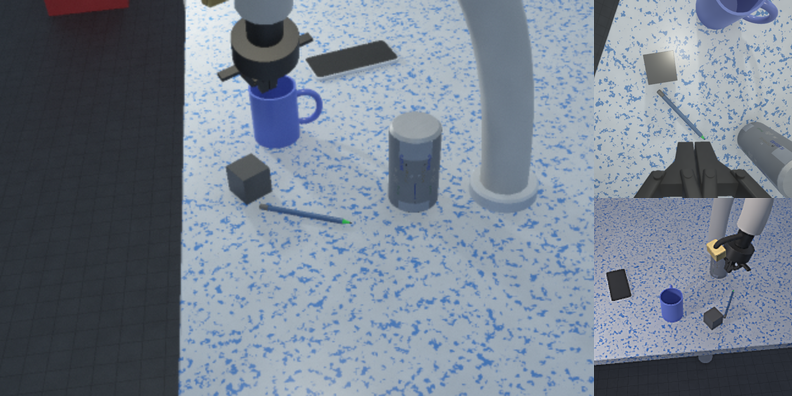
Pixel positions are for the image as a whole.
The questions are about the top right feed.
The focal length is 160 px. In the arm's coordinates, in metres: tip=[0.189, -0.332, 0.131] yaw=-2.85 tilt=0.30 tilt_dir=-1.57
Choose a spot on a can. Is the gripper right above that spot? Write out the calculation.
Can: at (777, 158)
Where the gripper would land: (673, 93)
Offset right in the image ≈ 0.128 m
Offset up in the image ≈ -0.073 m
Image right, in the arm's axes = (cos(yaw), sin(yaw)) = (cos(-2.85), sin(-2.85)) = (-0.958, -0.287)
Image up, in the arm's axes = (-sin(yaw), cos(yaw)) = (0.287, -0.958)
Move = offset right * image right + offset up * image up = 0.128 * (-0.958, -0.287) + (-0.073) * (0.287, -0.958) = (-0.144, 0.033) m
Target = tip + move = (0.189, -0.332) + (-0.144, 0.033) = (0.045, -0.299) m
Distance to move = sqrt((-0.144)^2 + 0.033^2) = 0.148 m
Lined up (within 0.02 m)? 0.148 >= 0.02, so no
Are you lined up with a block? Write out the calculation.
Block: at (660, 67)
Where the gripper would land: (673, 93)
Offset right in the image ≈ -0.020 m
Offset up in the image ≈ 0.048 m
Image right, in the arm's axes = (cos(yaw), sin(yaw)) = (cos(-2.85), sin(-2.85)) = (-0.958, -0.287)
Image up, in the arm's axes = (-sin(yaw), cos(yaw)) = (0.287, -0.958)
Move = offset right * image right + offset up * image up = -0.020 * (-0.958, -0.287) + 0.048 * (0.287, -0.958) = (0.033, -0.040) m
Target = tip + move = (0.189, -0.332) + (0.033, -0.040) = (0.222, -0.372) m
Distance to move = sqrt(0.033^2 + (-0.040)^2) = 0.052 m
Lined up (within 0.02 m)? 0.052 >= 0.02, so no
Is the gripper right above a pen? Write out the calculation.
Pen: at (680, 114)
Where the gripper would land: (673, 93)
Offset right in the image ≈ 0.011 m
Offset up in the image ≈ -0.037 m
Image right, in the arm's axes = (cos(yaw), sin(yaw)) = (cos(-2.85), sin(-2.85)) = (-0.958, -0.287)
Image up, in the arm's axes = (-sin(yaw), cos(yaw)) = (0.287, -0.958)
Move = offset right * image right + offset up * image up = 0.011 * (-0.958, -0.287) + (-0.037) * (0.287, -0.958) = (-0.021, 0.032) m
Target = tip + move = (0.189, -0.332) + (-0.021, 0.032) = (0.168, -0.300) m
Distance to move = sqrt((-0.021)^2 + 0.032^2) = 0.038 m
Lined up (within 0.02 m)? 0.038 >= 0.02, so no
